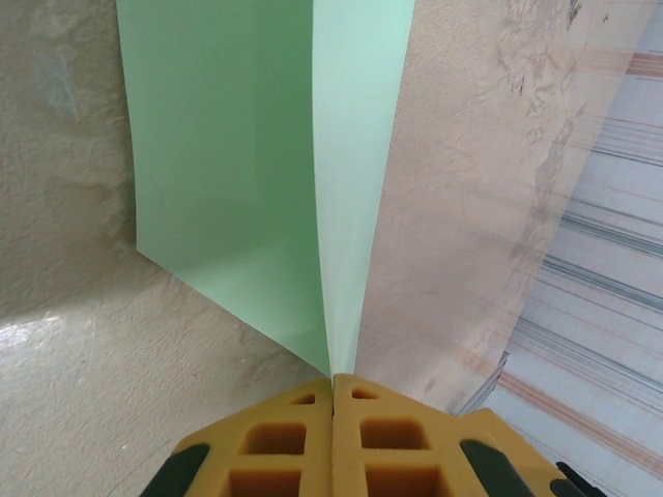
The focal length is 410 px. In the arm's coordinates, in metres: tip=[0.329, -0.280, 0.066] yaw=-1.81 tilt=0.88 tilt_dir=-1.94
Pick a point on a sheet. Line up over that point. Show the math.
Sheet: at (228, 155)
Going straight down, the gripper lands at: (206, 305)
Offset right in the picture ≈ -0.002 m
Offset up in the picture ≈ 0.052 m
Picture right, in the arm's axes = (cos(yaw), sin(yaw)) = (cos(-1.81), sin(-1.81)) = (-0.237, -0.972)
Picture up, in the arm's axes = (-sin(yaw), cos(yaw)) = (0.972, -0.237)
Move = offset right × picture right + offset up × picture up = -0.002 × (-0.237, -0.972) + 0.052 × (0.972, -0.237) = (0.051, -0.010) m
New position = tip + move = (0.329, -0.280) + (0.051, -0.010) = (0.380, -0.290) m
Distance to move = √(0.051² + (-0.010)²) = 0.052 m
Lined up before moving (within 0.02 m)? 0.052 ≥ 0.02, so no
